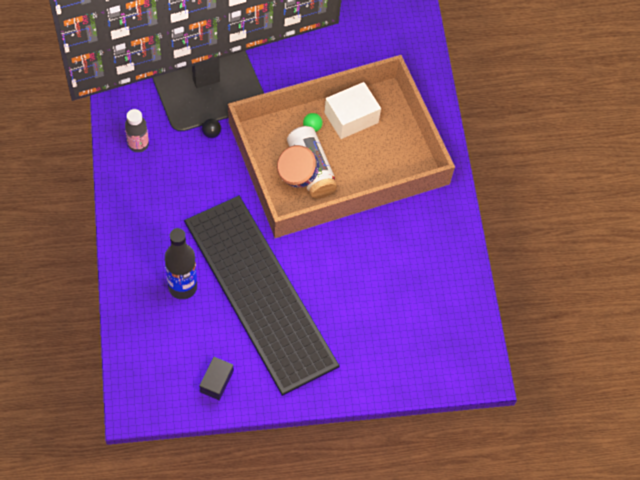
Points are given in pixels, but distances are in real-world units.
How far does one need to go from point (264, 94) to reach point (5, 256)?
0.954m

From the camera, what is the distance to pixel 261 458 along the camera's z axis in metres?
3.066

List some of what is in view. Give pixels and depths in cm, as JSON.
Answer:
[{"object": "ball", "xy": [313, 121], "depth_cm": 273.1}]

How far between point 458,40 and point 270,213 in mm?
1271

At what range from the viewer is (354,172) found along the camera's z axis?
272.7 cm

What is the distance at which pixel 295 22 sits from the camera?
2698 mm

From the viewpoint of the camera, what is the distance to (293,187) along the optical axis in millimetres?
2702

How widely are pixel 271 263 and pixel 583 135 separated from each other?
1.291 metres

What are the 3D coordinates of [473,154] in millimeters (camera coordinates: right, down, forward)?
(422, -235, 3484)

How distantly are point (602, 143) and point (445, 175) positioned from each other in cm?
99.6

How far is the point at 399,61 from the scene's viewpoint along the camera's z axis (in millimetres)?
2779

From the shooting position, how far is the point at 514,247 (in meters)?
3.361

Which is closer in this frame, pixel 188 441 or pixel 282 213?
pixel 282 213

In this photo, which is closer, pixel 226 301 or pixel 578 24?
pixel 226 301

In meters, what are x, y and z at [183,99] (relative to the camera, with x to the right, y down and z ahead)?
(-0.299, -0.308, 2.779)

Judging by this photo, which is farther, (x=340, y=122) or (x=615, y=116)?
(x=615, y=116)

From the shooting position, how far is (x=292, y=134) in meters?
2.697

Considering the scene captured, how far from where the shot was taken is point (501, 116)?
354.4cm
